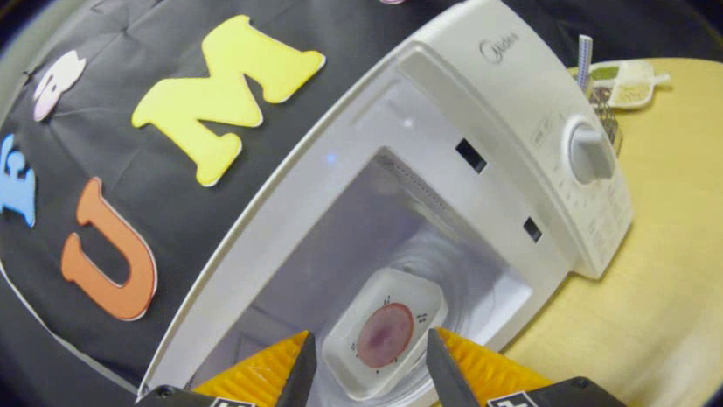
Prompt: I'd like the distance from the camera to the surface at 155,252.
(a) 0.439 m (b) 1.837 m (c) 3.759 m (d) 0.898 m
Response: (a)

Prompt: Depth estimate for the white microwave @ 496,77, please.
(a) 0.224 m (b) 0.114 m (c) 0.440 m
Response: (b)

Prompt: Which of these two is further from the camera: the surface at 504,62, the surface at 244,166?
(a) the surface at 504,62 (b) the surface at 244,166
Response: (b)

Prompt: In terms of depth, which comes first from the camera: the white food tray @ 386,334 or the surface at 548,216?
(a) the surface at 548,216 (b) the white food tray @ 386,334
Response: (a)

Prompt: In terms of distance to the camera, which is greater: the surface at 413,17 or the surface at 550,227?
(a) the surface at 413,17 (b) the surface at 550,227
Response: (a)

